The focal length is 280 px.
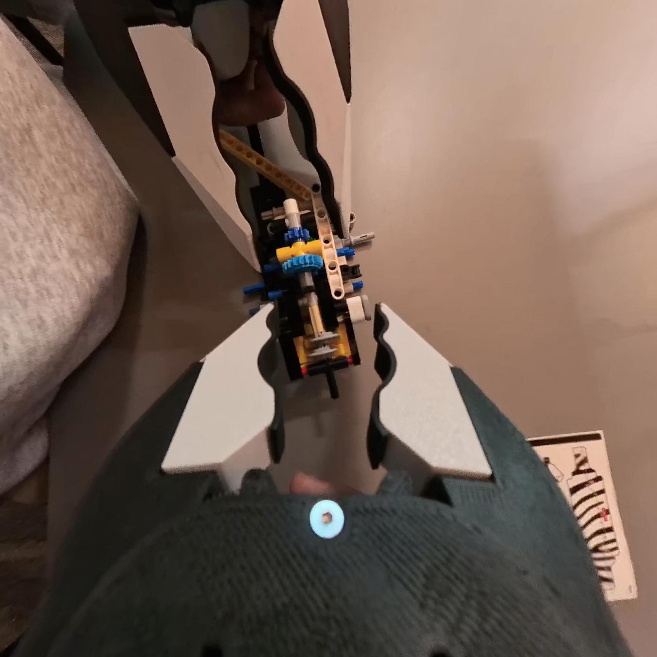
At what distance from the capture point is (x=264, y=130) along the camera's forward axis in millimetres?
211

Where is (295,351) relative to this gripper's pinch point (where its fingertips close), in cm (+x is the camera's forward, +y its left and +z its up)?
(1.0, 2.0, -2.8)

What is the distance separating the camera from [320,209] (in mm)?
159

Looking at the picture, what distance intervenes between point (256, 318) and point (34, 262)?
113mm

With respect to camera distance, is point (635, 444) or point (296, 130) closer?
point (296, 130)

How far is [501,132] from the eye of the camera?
209 mm

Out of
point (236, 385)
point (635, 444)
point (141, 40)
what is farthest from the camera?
point (635, 444)

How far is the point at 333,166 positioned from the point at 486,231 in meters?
0.13

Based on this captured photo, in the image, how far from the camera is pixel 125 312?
199mm

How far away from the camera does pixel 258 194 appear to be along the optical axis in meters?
0.19

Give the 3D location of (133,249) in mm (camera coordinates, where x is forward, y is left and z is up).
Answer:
(203, 144, 58)

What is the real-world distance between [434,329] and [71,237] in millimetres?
221

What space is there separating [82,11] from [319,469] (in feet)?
0.80

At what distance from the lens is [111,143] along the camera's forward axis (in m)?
0.21

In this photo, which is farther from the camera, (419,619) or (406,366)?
(406,366)

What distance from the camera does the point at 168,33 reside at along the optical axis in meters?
0.11

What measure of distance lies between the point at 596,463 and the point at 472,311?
0.428ft

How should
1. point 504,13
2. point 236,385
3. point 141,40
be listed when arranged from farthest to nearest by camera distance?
point 504,13
point 141,40
point 236,385

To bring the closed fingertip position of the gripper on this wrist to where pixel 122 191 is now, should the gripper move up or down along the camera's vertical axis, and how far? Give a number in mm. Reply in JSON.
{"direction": "up", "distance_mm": 72}

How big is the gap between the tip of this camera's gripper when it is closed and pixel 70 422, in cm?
20.1

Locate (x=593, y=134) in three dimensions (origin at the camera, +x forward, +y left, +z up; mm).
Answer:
(208, -200, 147)

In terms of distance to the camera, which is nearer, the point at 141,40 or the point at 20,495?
the point at 141,40

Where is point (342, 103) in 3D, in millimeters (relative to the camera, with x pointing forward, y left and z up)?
(132, -7, 108)

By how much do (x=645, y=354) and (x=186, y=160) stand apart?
1.014ft

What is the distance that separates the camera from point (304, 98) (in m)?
0.13

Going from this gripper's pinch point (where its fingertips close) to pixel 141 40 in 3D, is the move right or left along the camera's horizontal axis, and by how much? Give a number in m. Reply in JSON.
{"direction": "left", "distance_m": 0.071}

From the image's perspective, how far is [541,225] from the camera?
0.20m
